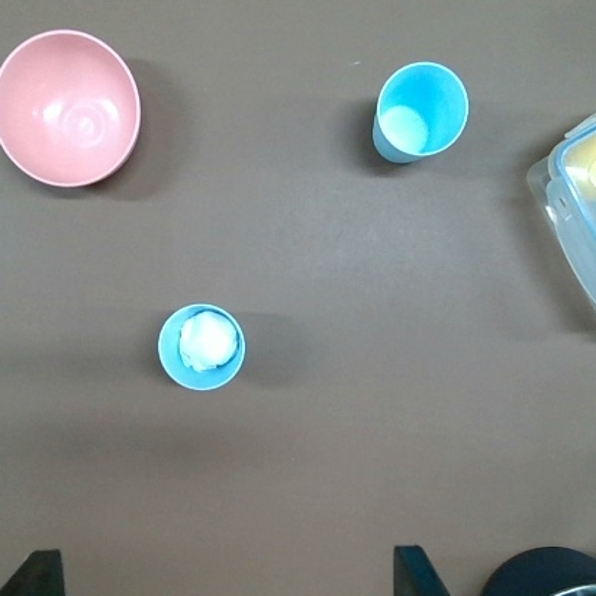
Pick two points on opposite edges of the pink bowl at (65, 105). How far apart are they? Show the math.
Physical size ≈ 13.3 cm
Edge pixels: (65, 31), (65, 186)
Size in pixels = 186 - 31 = 155 px
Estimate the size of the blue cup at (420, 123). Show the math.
Physical size ≈ 8.7 cm
Edge pixels: (420, 63), (420, 157)
Size in pixels = 157 - 63 = 94 px
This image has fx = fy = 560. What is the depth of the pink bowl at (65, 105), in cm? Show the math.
Depth = focal length · physical size / size in pixels = 560 · 13.3 / 155 = 48.1 cm
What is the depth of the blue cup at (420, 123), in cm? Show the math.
Depth = focal length · physical size / size in pixels = 560 · 8.7 / 94 = 51.8 cm
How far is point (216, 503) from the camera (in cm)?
59.7
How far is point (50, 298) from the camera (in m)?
0.572
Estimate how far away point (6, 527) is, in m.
0.604
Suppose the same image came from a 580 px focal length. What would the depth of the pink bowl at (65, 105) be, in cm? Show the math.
Depth = focal length · physical size / size in pixels = 580 · 13.3 / 155 = 49.8 cm
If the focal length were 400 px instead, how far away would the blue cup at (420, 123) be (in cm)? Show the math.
Depth = focal length · physical size / size in pixels = 400 · 8.7 / 94 = 37.0 cm
